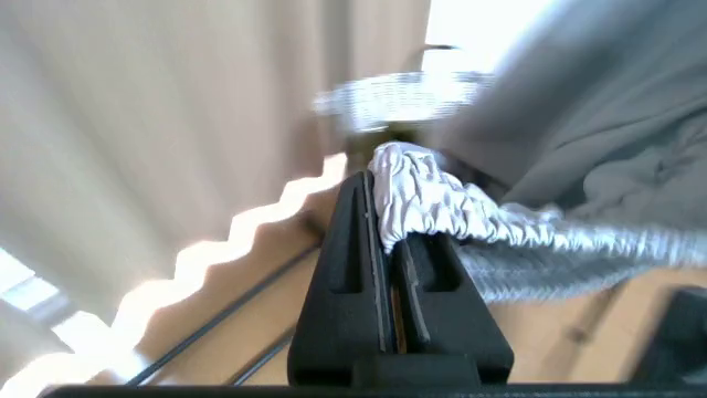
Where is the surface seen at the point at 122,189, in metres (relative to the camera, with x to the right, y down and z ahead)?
(-0.451, -0.017, 0.720)

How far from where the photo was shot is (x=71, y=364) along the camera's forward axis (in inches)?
32.28

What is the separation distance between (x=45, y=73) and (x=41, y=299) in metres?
0.439

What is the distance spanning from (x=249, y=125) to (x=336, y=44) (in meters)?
0.319

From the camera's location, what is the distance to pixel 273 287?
0.952 m

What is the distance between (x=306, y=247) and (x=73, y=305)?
543 millimetres

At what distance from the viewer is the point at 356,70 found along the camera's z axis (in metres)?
1.056

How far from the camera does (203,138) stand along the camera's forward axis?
803 millimetres

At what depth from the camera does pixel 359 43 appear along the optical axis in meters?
1.013

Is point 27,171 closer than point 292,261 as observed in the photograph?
Yes

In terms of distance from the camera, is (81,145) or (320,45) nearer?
(81,145)

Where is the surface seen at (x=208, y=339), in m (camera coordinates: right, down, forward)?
(-0.335, 0.343, 0.867)

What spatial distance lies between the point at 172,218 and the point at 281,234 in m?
0.305

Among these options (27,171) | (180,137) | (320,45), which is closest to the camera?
(27,171)

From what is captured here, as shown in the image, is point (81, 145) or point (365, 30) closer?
point (81, 145)

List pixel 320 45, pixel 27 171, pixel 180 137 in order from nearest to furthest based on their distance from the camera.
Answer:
pixel 27 171 < pixel 180 137 < pixel 320 45

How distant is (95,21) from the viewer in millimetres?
544

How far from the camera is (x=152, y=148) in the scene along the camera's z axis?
72.3cm

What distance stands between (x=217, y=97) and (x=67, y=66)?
26.3 centimetres

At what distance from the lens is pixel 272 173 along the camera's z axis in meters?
1.024

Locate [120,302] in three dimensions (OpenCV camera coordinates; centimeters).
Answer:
(-54.8, 25.3, 86.9)

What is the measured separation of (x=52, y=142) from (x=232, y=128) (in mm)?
345

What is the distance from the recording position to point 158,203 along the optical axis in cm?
80.7
